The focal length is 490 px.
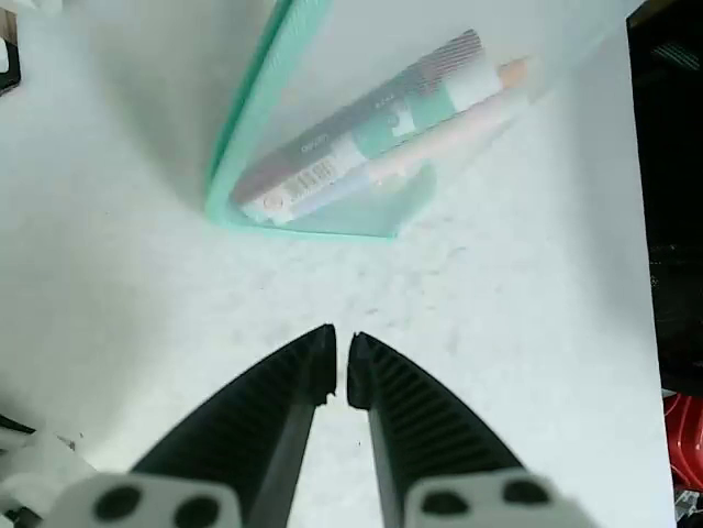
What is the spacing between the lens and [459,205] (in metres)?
0.366

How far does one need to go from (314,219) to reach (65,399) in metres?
0.158

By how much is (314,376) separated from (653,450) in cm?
49.7

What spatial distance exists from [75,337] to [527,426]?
1.068 ft

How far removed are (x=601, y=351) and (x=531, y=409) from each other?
10.2 centimetres

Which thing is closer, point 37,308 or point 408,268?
point 37,308

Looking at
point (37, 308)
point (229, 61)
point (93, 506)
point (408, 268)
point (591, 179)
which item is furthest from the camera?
point (591, 179)

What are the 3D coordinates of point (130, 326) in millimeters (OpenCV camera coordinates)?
(-116, 31, 248)

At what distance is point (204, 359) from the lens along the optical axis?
0.872ft

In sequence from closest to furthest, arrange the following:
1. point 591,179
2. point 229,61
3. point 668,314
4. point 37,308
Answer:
1. point 37,308
2. point 229,61
3. point 591,179
4. point 668,314

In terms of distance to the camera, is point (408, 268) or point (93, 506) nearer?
point (93, 506)

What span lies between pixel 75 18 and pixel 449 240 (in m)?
0.257

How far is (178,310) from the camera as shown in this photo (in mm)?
260

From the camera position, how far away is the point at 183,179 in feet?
0.867

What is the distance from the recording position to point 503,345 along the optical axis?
38.5 cm

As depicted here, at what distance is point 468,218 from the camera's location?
1.216 ft

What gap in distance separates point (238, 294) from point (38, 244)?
0.317ft

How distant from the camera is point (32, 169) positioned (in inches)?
9.03

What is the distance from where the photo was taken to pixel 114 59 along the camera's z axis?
0.819 feet

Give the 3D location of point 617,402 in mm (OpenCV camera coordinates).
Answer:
(236, 127, 459)

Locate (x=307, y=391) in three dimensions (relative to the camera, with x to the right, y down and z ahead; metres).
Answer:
(-0.013, 0.029, 0.115)

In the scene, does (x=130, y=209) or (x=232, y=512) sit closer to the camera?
(x=232, y=512)

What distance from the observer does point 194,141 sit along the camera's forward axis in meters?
0.268
